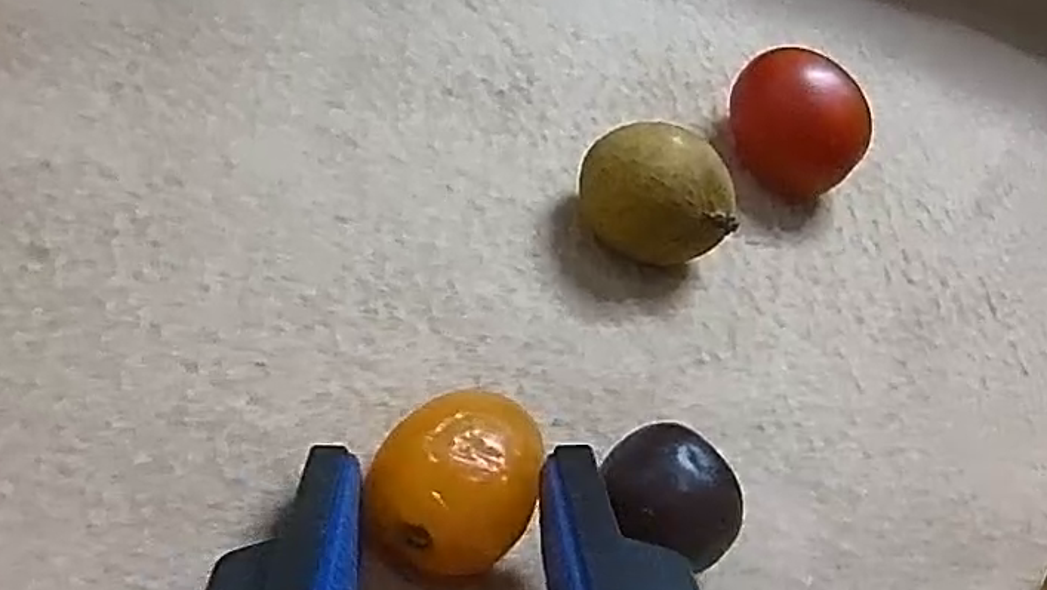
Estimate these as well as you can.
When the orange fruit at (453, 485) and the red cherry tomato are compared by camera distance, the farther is the red cherry tomato.
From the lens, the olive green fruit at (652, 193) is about 6.2 in away.
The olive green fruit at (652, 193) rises 0.8 in from the tabletop.
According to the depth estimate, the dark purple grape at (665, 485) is 5.0 in from the camera.
